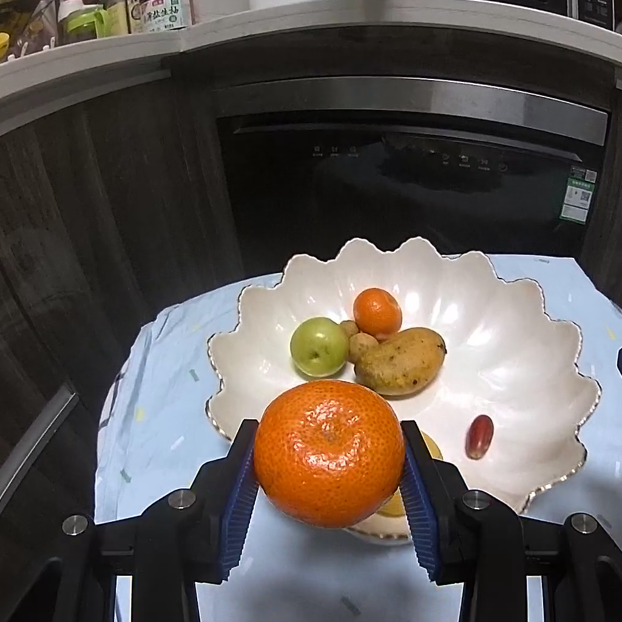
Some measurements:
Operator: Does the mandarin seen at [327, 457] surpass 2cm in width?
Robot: yes
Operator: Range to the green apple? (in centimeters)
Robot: Maybe 28.8cm.
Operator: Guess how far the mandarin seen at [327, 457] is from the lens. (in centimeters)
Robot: Approximately 9.0cm.
